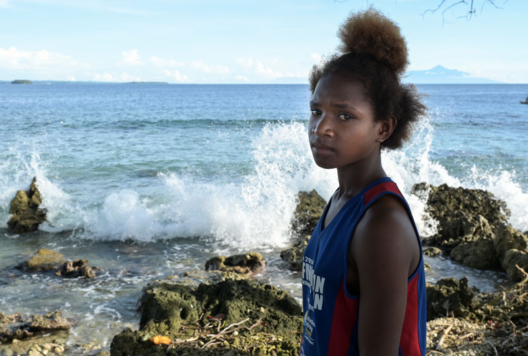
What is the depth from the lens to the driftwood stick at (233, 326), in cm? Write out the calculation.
Edges: (220, 333), (248, 317)
True size across the line of sight ≈ 22.3 cm
Size in pixels = √((248 − 220)² + (333 − 317)²) = 32 px
Focal length ≈ 470 px
Distance from the camera = focal length × true size ÷ size in pixels = 470 × 22.3 ÷ 32 = 327.5 cm
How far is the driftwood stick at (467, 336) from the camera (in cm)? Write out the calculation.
Edges: (459, 338), (473, 333)
True size across the line of sight ≈ 11.8 cm
Size in pixels = √((473 − 459)² + (338 − 333)²) = 15 px
Distance from the camera = focal length × true size ÷ size in pixels = 470 × 11.8 ÷ 15 = 369.7 cm
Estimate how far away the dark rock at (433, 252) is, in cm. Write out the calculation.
Edges: (423, 251), (442, 251)
True size across the line of sight ≈ 31.7 cm
Size in pixels = 442 − 423 = 19 px
Distance from the camera = focal length × true size ÷ size in pixels = 470 × 31.7 ÷ 19 = 784.2 cm
